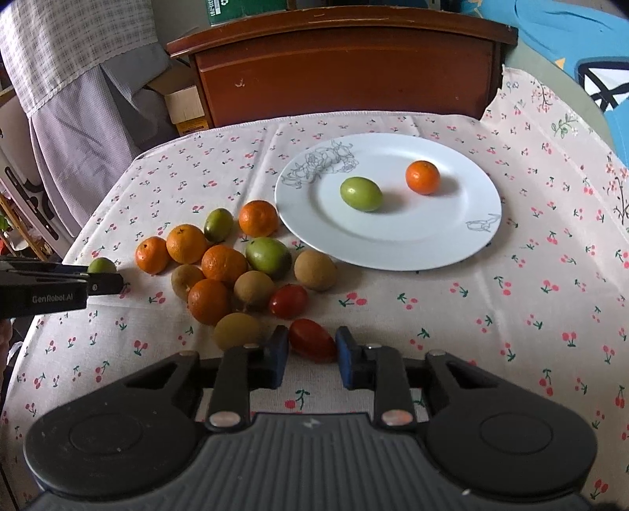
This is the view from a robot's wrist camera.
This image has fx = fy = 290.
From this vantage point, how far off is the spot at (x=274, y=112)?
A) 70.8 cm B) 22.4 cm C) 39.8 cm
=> C
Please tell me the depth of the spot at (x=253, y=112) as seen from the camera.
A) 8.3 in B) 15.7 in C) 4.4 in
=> B
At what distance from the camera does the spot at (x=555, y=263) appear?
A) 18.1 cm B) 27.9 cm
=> A
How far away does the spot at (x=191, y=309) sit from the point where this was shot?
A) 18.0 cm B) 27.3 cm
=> A
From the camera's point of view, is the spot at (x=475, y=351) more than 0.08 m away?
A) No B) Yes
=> B
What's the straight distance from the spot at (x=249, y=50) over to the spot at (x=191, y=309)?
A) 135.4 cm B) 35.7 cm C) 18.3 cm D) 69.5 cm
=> B
